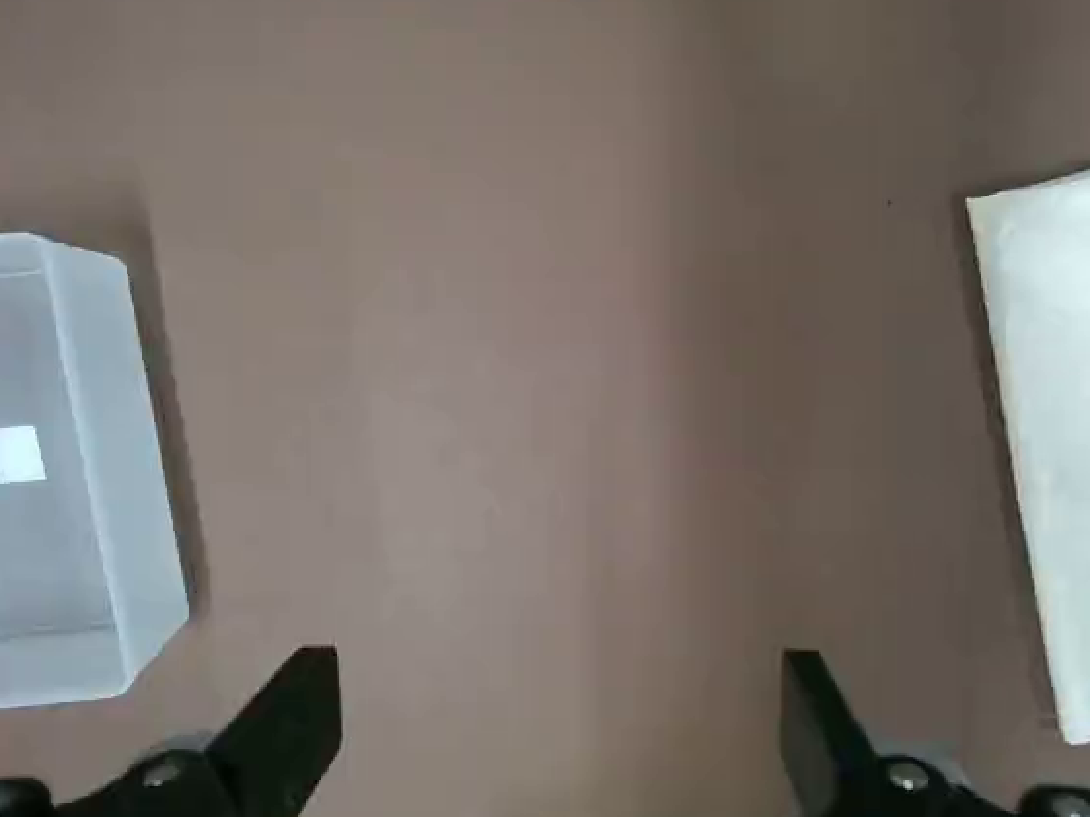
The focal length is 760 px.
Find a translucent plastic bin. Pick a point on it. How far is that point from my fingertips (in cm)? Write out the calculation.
Where the fingertips would meet: at (564, 662), depth ≈ 15.6 cm
Translucent plastic bin: at (80, 570), depth ≈ 61.4 cm
Forward = object depth − fingertip depth = 61.4 − 15.6 = 45.8 cm
Right of the fingertips ≈ -42.2 cm
Down from the fingertips ≈ 7.6 cm
Straight-line distance = √(forward² + right² + down²) = √(45.8² + (-42.2)² + 7.6²) = 62.7 cm
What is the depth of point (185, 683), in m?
0.635
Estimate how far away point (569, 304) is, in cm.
59.7
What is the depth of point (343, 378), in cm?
60.0
